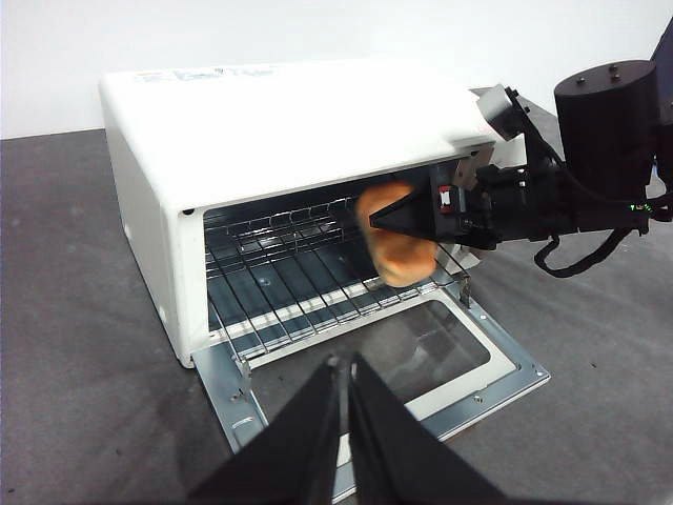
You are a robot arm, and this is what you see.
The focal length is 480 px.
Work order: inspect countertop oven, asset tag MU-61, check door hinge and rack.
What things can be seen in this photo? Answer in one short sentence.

There is a white oven with a wire rack and its door open, and a black robot arm holding a piece of what looks like bread.

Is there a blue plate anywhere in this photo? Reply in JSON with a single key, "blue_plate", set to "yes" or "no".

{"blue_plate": "no"}

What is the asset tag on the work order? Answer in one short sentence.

The asset tag is MU-61.

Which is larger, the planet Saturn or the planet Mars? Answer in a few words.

Saturn is larger.

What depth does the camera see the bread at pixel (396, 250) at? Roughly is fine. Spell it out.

Forty-six centimetres.

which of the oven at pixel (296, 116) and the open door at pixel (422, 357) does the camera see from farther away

The open door.

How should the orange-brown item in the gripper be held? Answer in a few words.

Gently, without squeezing it hard.

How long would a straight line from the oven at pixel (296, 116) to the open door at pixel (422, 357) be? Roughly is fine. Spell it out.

Twenty-seven centimetres.

